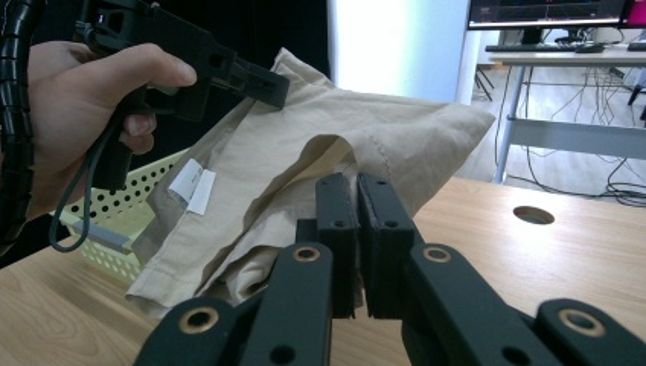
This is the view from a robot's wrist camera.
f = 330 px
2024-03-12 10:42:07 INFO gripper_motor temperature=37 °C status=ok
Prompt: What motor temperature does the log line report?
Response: 37 °C

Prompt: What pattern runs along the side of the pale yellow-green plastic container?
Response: Rows of small round holes

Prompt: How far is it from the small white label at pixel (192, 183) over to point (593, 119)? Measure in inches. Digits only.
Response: 89.5

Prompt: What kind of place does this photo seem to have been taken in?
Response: It looks like an indoor workspace with desks, a monitor and cables on the floor.

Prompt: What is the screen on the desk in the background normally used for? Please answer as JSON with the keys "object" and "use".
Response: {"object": "monitor", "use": "displaying images and text from a computer"}

